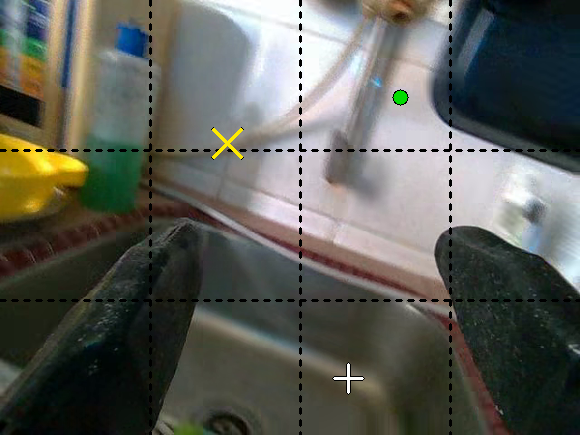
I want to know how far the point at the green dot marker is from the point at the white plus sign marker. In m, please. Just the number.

0.390

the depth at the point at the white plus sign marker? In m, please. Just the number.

0.494

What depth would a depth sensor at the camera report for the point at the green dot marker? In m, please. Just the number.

0.500

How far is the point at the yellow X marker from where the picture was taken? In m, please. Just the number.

0.564

